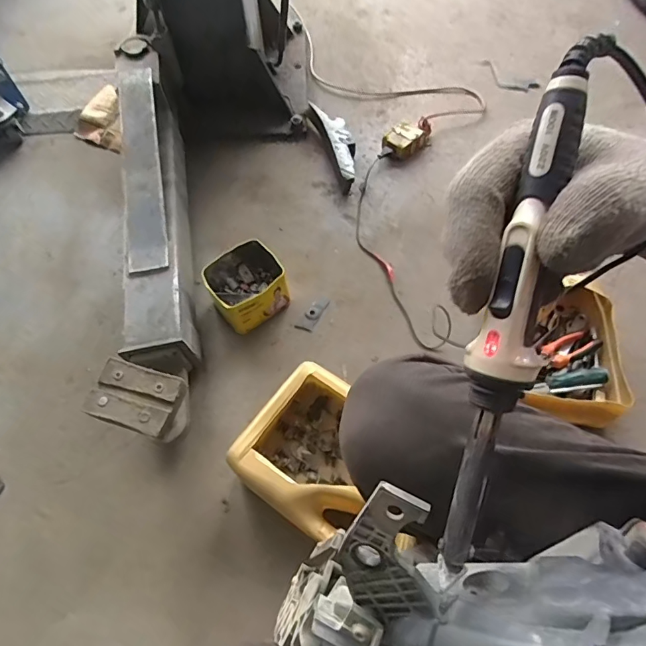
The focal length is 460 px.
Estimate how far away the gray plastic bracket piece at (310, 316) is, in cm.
87.4
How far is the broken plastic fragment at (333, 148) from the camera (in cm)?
107.5
